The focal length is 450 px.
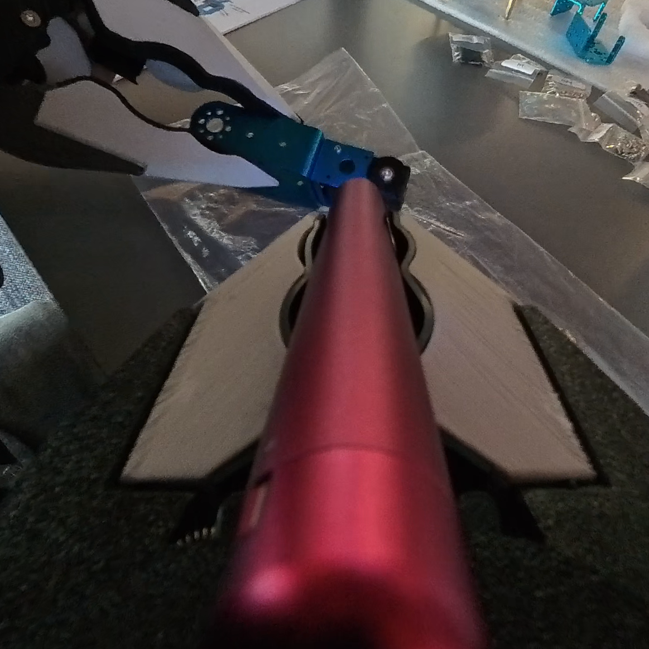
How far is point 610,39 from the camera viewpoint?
408 millimetres

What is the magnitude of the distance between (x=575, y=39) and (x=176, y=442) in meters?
0.51

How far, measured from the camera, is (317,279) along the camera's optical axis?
0.299 ft

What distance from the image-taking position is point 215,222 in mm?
253

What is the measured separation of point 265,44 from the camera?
14.10 inches

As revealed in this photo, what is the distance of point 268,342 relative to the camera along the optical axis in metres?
0.09

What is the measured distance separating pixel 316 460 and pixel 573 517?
1.37 inches

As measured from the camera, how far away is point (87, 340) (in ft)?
0.70

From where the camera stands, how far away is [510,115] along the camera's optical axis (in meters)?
0.33

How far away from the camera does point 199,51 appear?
0.615ft

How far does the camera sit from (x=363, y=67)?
13.82 inches

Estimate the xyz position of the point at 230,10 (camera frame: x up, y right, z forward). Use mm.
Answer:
(288, -87, 384)

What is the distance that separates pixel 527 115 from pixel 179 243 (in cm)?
28.3

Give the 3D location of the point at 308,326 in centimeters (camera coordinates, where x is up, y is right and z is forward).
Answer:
(0.0, -0.2, 7.7)

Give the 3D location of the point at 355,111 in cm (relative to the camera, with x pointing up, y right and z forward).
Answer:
(16.1, 2.3, 31.7)
